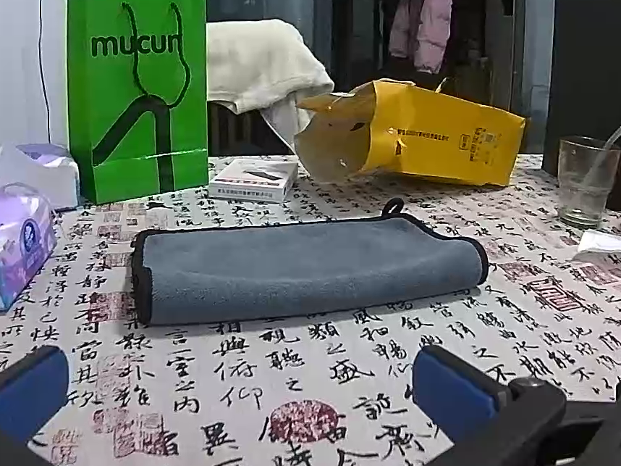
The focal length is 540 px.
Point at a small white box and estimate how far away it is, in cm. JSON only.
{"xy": [254, 178], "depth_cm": 71.6}
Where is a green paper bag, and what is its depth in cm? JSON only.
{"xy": [140, 93], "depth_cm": 67.2}
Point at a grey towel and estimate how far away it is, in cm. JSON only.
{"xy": [303, 267], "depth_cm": 44.3}
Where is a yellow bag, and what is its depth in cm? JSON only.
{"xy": [419, 133], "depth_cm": 65.6}
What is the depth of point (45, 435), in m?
0.274
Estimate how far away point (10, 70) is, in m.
1.721
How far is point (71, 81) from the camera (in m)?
0.681
